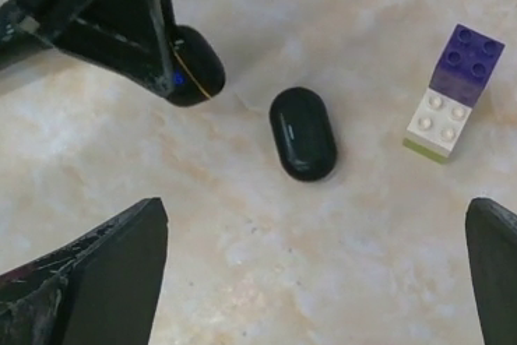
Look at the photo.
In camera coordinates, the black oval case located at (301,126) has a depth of 406 mm.
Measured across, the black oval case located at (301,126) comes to 38 mm.
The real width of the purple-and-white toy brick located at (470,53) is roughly 31 mm.
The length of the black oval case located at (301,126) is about 65 mm.
